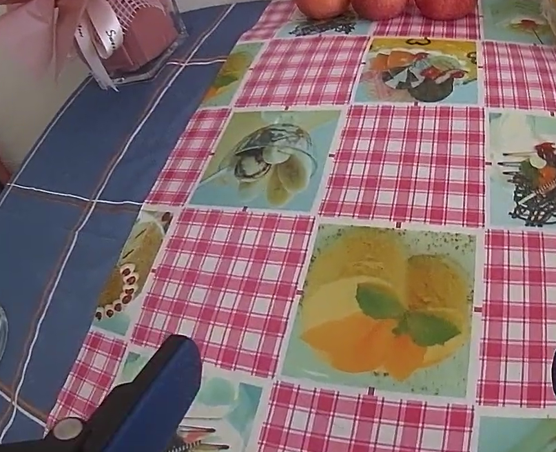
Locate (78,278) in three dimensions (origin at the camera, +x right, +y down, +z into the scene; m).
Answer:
(-0.186, 0.047, 0.358)

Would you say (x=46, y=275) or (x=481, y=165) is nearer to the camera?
(x=481, y=165)

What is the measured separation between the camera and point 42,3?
360 mm

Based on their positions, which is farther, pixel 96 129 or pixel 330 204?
pixel 96 129

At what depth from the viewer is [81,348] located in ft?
1.027

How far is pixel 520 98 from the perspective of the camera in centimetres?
31.5

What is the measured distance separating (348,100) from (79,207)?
296mm

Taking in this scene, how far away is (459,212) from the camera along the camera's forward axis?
0.280 m

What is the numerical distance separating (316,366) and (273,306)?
5.2cm

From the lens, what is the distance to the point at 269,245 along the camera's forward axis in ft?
1.029

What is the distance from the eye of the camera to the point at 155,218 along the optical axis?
36.8 cm

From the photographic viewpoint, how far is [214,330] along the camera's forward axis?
28.7cm

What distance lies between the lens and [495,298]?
23.8cm

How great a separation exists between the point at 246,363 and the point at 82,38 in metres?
0.414

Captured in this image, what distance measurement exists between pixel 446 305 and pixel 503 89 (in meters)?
0.216

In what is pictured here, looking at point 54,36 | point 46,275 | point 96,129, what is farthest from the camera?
point 96,129

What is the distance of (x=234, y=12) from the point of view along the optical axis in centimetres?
57.2

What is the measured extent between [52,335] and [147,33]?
1.245 ft

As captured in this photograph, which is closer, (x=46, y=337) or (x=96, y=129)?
(x=46, y=337)

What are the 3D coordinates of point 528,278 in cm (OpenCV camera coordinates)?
(15.9, 3.6, 23.7)

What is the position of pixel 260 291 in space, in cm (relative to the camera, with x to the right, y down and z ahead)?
(-1.3, 4.6, 29.4)

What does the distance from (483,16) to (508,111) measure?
7.45 inches

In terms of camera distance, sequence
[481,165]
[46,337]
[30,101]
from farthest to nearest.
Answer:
[30,101] → [46,337] → [481,165]
